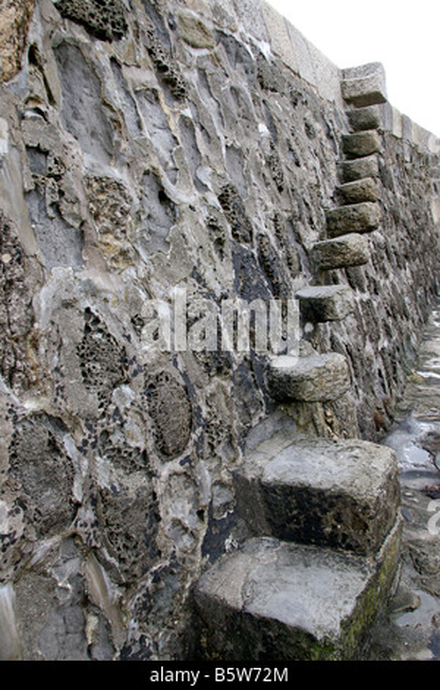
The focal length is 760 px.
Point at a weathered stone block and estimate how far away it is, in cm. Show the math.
Location: (292, 601)
Edges: (200, 617), (392, 582)
Size in pixels = √((392 - 200)² + (617 - 582)²) = 195 px
Actual size ≈ 67.3 cm
Depth = focal length · actual size / size in pixels = 760 · 67.3 / 195 = 262.3 cm
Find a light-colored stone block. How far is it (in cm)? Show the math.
Location: (326, 491)
Edges: (235, 485), (399, 499)
Size in pixels = √((399 - 235)² + (499 - 485)²) = 165 px
Actual size ≈ 63.1 cm
Depth = focal length · actual size / size in pixels = 760 · 63.1 / 165 = 290.6 cm
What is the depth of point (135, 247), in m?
2.708
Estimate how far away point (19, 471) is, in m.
2.192
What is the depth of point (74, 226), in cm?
247.6
